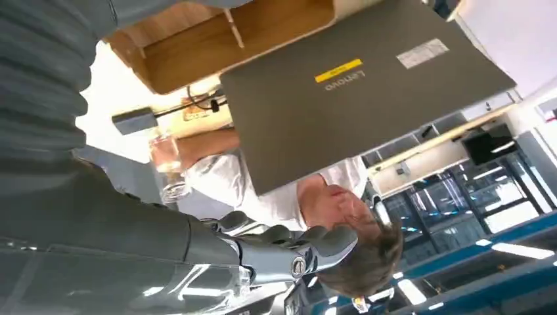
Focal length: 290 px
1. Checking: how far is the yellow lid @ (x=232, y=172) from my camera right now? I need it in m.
I can't spot any yellow lid.
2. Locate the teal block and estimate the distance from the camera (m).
I can't find the teal block in this picture.
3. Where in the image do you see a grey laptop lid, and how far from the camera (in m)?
(x=368, y=92), 0.40 m
